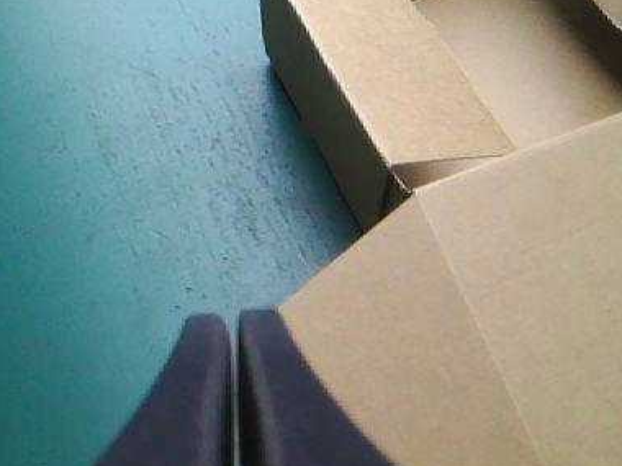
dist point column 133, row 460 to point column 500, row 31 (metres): 0.567
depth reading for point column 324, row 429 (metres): 0.087
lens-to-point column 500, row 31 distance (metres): 0.599
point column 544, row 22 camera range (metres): 0.603
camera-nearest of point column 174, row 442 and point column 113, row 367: point column 174, row 442
